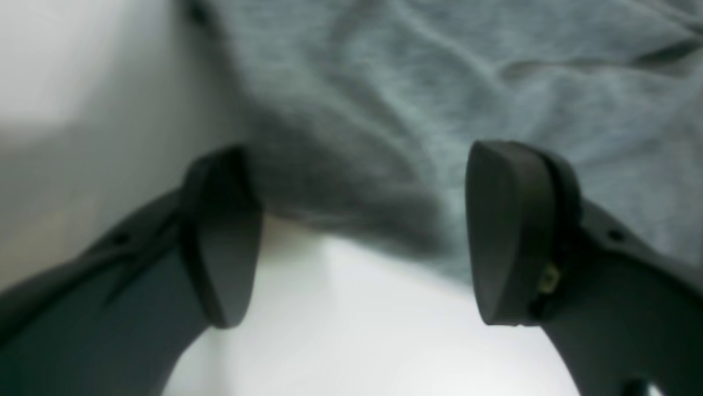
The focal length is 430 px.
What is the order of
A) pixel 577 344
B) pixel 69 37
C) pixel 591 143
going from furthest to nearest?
pixel 591 143 > pixel 69 37 > pixel 577 344

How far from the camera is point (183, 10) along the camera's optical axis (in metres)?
0.136

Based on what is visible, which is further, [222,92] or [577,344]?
[222,92]

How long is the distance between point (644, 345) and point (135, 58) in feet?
0.453

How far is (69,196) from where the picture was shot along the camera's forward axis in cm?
11.1

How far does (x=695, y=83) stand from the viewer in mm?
235

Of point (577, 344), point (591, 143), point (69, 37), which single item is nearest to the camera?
point (577, 344)

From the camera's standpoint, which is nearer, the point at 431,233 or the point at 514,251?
the point at 514,251

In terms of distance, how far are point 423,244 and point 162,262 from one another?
89 mm

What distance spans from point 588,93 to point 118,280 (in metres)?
0.207

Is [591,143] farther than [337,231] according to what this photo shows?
Yes

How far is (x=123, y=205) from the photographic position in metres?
0.116

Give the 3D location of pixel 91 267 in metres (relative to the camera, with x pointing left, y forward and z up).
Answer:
(0.040, 0.068, -0.011)

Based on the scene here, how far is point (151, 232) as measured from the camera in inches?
3.14

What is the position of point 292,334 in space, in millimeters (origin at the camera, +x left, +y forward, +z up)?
(17, 123, -39)

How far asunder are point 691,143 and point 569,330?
234 mm

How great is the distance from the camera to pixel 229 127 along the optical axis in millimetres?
129

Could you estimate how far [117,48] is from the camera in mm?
123

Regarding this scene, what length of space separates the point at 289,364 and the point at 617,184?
0.588ft

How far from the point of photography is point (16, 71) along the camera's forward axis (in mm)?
112

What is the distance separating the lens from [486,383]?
0.475 ft

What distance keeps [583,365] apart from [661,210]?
0.187m

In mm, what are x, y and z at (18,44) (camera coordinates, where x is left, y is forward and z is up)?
(85, 114, 39)
